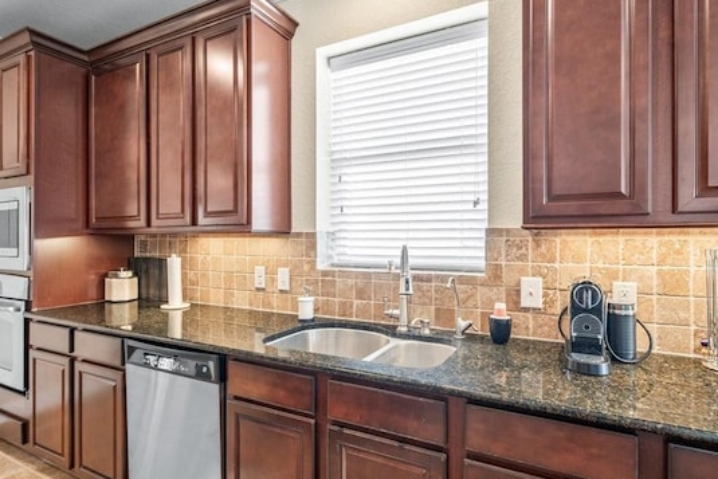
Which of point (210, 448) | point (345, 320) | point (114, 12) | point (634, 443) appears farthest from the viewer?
point (114, 12)

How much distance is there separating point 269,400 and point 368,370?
18.3 inches

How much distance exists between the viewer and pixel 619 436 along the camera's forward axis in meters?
1.04

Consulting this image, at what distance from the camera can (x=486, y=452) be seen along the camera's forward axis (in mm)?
1202

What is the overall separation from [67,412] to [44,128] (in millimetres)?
1611

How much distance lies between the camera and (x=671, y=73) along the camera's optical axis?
1.24 meters

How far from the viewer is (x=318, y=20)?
2330 mm

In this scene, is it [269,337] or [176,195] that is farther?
[176,195]

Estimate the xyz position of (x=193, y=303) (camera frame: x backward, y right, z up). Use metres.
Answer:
(-2.75, -1.04, -0.41)

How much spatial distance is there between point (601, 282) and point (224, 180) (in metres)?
1.75

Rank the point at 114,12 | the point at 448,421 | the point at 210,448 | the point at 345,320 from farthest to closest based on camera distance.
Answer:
the point at 114,12, the point at 345,320, the point at 210,448, the point at 448,421

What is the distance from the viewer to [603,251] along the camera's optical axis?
5.36ft

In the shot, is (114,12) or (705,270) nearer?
(705,270)

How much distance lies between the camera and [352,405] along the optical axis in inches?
56.2

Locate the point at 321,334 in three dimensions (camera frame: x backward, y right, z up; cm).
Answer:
(-212, -18, -46)

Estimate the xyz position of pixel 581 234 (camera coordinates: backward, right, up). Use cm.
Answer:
(-167, 86, 2)

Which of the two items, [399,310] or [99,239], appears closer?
[399,310]

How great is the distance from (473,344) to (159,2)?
264cm

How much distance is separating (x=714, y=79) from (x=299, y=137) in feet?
5.79

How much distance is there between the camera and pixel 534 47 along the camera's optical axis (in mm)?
1421

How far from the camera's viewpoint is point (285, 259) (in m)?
2.42

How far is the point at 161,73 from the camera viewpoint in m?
2.42

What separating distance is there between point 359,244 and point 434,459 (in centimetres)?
123
